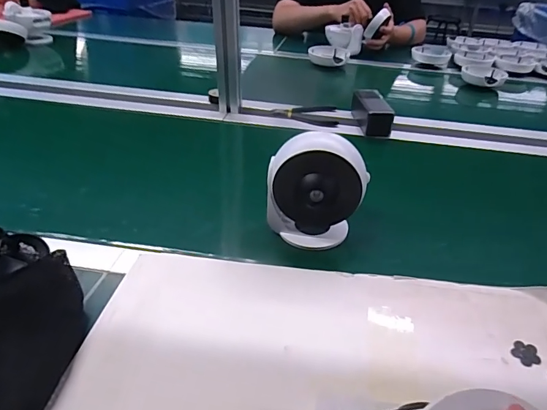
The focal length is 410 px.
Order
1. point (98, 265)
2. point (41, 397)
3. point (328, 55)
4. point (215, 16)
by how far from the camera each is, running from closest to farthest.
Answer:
point (41, 397)
point (98, 265)
point (215, 16)
point (328, 55)

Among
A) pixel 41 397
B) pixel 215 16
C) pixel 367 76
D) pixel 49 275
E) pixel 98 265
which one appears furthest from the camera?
pixel 367 76

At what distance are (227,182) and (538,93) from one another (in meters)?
0.966

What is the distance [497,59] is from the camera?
121.7 cm

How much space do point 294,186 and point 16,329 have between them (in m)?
0.296

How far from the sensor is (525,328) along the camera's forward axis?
404mm

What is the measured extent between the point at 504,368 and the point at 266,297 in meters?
0.238

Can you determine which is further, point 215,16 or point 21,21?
point 21,21

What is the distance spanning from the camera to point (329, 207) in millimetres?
497

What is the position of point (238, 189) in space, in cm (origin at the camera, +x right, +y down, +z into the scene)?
(-8.0, -3.7, 97.7)

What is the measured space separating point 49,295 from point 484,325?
426 millimetres

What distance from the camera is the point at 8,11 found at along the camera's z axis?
3.928 feet

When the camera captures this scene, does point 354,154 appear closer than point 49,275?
No

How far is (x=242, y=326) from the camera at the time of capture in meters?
0.407

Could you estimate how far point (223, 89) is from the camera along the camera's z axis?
837 mm

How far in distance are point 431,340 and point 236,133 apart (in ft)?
2.173

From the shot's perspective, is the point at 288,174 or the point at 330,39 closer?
the point at 288,174

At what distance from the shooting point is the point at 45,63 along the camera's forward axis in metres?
1.284

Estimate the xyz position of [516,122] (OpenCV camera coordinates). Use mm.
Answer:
(684, -234, 1107)

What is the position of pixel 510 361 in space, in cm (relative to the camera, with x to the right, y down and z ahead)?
(22.5, 14.9, 37.4)

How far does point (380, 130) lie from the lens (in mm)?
795

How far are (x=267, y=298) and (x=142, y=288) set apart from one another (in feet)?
0.431

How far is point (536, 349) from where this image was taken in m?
0.383
